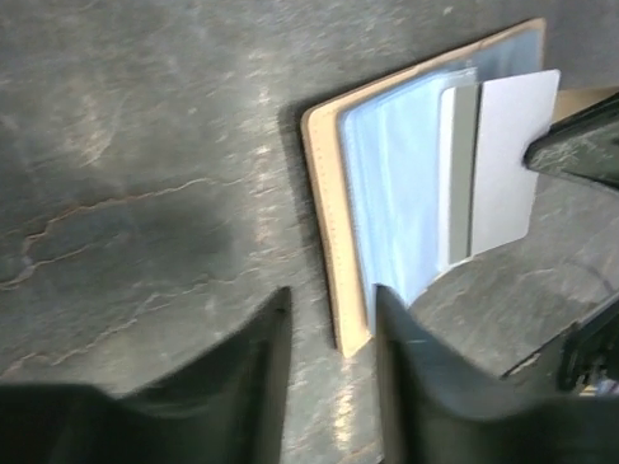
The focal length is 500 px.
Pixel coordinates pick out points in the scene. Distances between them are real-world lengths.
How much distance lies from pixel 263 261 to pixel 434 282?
10.9 centimetres

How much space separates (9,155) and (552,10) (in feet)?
0.828

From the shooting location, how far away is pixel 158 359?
5.93 inches

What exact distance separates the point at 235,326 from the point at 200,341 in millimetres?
13

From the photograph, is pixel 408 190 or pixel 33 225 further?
pixel 408 190

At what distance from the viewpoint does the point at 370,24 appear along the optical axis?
0.555 ft

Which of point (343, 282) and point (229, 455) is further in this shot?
point (343, 282)

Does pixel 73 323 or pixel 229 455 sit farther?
pixel 73 323

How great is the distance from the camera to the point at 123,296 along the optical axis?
5.44 inches

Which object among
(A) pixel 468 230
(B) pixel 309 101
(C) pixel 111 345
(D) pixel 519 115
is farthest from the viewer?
(A) pixel 468 230

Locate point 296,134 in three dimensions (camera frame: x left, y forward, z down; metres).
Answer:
(0.004, 0.162, -0.032)

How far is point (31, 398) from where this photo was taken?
1.35 inches

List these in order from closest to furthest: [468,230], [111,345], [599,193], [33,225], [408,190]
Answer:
1. [33,225]
2. [111,345]
3. [408,190]
4. [468,230]
5. [599,193]

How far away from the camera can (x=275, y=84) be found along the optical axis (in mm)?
151

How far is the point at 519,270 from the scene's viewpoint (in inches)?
12.07

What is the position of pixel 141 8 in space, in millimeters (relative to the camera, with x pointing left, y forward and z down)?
(40, 121, -53)

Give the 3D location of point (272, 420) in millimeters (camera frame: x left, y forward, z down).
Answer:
(7, 95, 36)

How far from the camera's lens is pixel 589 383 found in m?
0.435

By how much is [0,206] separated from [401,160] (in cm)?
11.9

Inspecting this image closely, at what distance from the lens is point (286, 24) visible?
148 millimetres

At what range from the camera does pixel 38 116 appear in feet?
0.371

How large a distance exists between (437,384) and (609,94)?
12.22 inches

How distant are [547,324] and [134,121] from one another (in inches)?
13.55
